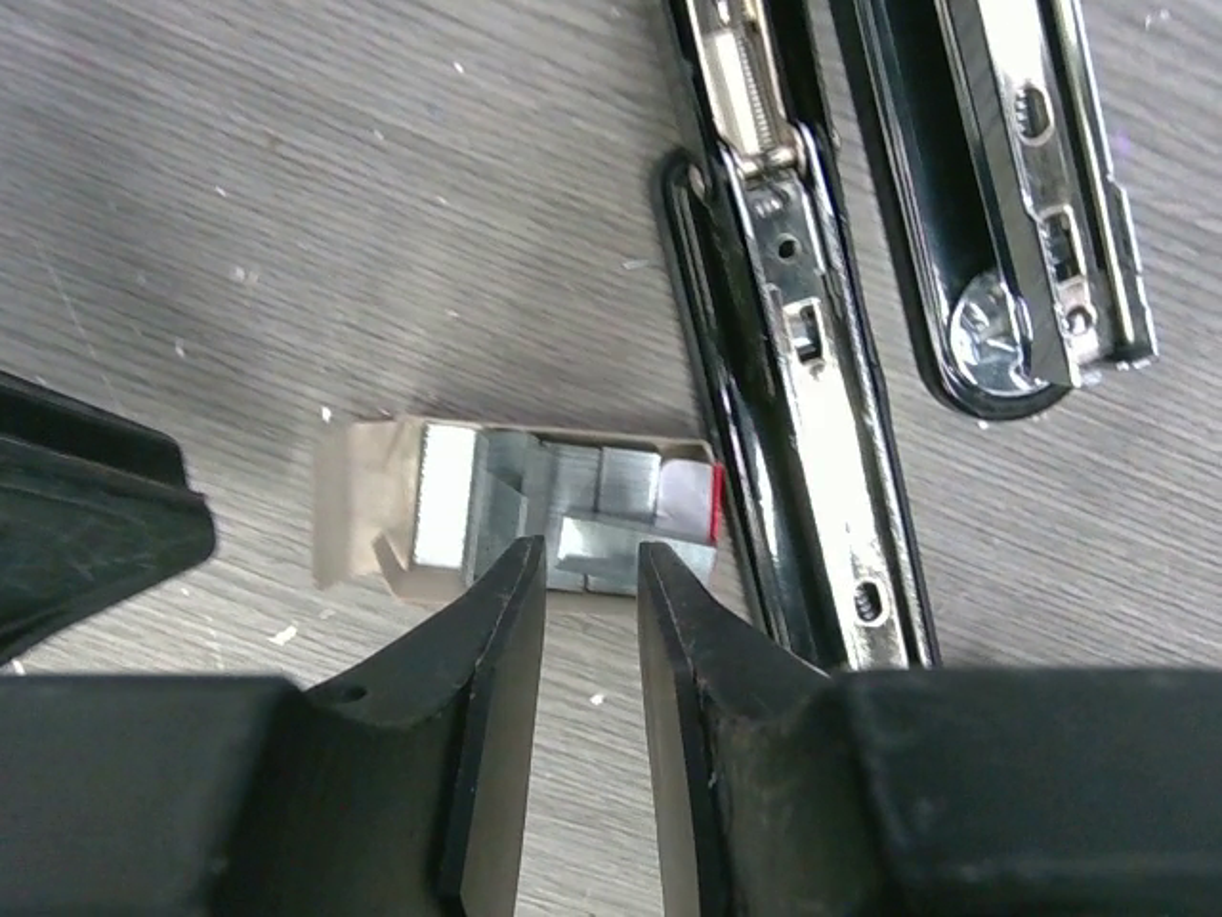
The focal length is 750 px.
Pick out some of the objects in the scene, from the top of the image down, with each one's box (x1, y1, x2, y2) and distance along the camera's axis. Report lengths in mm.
- black plastic part: [831, 0, 1069, 422]; 140 mm
- black plastic part: [0, 374, 216, 663]; 119 mm
- small cardboard box: [313, 415, 739, 609]; 172 mm

